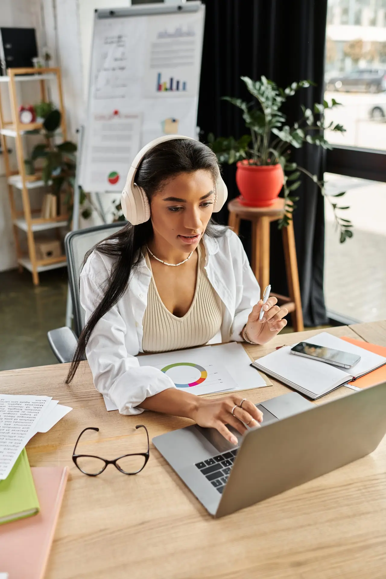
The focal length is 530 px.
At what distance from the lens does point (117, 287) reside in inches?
53.2

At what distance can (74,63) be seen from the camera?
378 centimetres

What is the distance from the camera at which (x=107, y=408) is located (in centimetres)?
116

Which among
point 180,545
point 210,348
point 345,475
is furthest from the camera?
point 210,348

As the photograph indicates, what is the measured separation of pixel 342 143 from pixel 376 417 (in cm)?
237

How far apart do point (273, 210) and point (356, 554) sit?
1.89 metres

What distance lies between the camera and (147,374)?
1178 mm

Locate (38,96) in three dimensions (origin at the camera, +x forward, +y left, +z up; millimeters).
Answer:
(4250, 1244, 1547)

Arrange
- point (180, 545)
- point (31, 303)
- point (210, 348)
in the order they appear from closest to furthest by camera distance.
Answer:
point (180, 545), point (210, 348), point (31, 303)

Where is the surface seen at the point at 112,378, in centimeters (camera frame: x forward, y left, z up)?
(119, 18, -20)

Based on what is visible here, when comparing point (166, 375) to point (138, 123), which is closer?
point (166, 375)

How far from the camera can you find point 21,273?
4371 mm

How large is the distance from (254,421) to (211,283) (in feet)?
1.92

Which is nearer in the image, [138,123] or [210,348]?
[210,348]

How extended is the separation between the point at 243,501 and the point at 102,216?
3161 mm

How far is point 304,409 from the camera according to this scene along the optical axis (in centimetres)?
78

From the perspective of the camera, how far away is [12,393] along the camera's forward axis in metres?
1.21

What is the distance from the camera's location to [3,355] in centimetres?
311

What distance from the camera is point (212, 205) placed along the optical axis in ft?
4.34

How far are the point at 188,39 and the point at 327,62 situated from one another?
2.58 ft

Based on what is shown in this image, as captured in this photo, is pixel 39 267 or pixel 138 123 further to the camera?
pixel 39 267

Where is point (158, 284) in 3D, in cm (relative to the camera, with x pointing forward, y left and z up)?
(147, 10, 1)

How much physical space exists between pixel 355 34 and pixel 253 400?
94.3 inches
